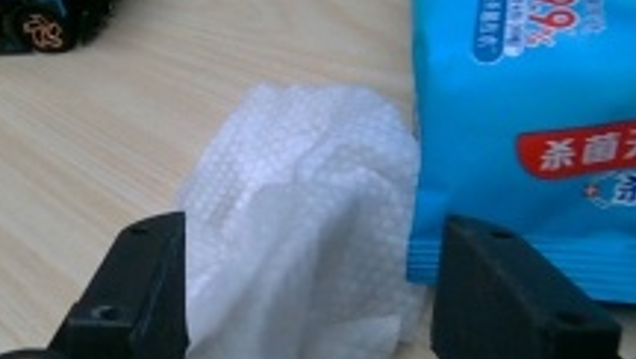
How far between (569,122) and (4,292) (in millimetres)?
161

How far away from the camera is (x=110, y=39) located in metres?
0.264

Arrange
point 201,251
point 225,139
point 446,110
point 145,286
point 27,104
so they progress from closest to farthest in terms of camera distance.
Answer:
point 145,286 < point 446,110 < point 201,251 < point 225,139 < point 27,104

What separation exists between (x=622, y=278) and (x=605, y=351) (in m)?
0.088

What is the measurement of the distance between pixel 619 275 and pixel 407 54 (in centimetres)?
11.3

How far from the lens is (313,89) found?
214mm

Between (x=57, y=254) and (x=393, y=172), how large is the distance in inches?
4.20

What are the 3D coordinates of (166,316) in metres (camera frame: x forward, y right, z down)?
(0.085, -0.021, 0.019)

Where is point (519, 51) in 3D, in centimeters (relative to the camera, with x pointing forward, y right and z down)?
(14.1, 4.2, -2.7)

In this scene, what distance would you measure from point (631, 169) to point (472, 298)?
0.070 meters

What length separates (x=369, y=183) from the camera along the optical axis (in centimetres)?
16.0

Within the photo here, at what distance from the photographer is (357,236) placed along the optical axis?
15.5cm

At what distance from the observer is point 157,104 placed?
0.767ft

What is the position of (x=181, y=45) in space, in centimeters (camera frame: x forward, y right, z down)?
(25.5, -5.5, -5.4)

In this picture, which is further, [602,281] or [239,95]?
[239,95]

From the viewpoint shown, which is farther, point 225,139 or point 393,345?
point 225,139

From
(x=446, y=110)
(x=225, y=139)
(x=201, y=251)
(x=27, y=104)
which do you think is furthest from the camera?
(x=27, y=104)

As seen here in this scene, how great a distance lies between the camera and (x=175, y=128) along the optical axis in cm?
22.4

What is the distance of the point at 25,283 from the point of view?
0.186 m

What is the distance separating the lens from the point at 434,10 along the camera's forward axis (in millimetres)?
155

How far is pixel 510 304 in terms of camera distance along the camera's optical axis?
0.079 metres

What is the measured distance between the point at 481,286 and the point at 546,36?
0.075 meters

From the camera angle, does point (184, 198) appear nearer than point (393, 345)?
No
